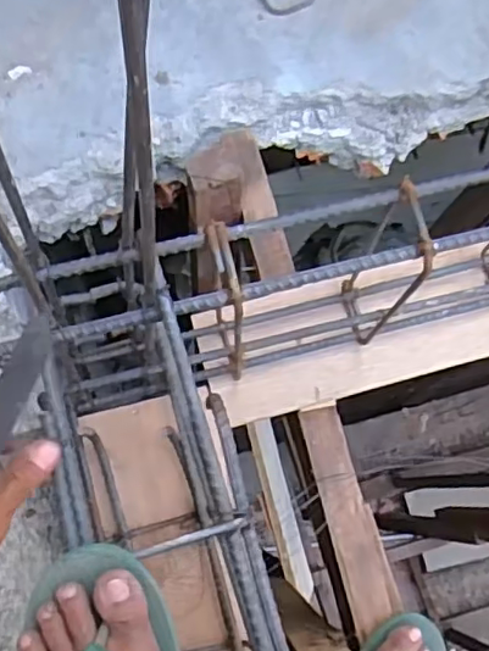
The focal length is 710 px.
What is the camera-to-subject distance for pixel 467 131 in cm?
121.0

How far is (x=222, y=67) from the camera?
3.491 feet

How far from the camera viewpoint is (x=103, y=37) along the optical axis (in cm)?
105.9

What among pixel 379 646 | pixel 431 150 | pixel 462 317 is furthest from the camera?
pixel 431 150

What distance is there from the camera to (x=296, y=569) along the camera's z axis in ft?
5.201

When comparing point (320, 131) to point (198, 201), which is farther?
point (320, 131)

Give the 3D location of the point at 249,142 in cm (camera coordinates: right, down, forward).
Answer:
(0.5, -25.0, 98.7)

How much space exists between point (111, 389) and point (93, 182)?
35.0 cm

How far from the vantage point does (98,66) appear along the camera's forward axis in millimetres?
1081

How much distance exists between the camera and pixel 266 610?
0.505 meters

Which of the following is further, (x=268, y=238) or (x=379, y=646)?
(x=268, y=238)

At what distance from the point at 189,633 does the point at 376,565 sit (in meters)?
0.244

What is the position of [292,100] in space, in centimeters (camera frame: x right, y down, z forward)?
(6.9, -33.2, 107.3)

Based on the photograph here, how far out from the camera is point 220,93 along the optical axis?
1061mm

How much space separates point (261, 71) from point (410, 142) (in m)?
0.257

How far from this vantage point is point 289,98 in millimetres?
1072

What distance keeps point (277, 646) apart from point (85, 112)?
0.838 m

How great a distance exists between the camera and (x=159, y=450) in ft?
2.880

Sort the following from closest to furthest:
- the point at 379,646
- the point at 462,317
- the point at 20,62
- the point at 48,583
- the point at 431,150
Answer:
the point at 48,583 < the point at 379,646 < the point at 462,317 < the point at 20,62 < the point at 431,150

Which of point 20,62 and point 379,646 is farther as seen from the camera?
point 20,62

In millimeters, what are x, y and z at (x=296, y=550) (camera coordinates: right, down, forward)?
(118, 511, 1604)

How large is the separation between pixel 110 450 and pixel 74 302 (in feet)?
0.771

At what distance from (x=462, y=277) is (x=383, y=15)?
445 millimetres
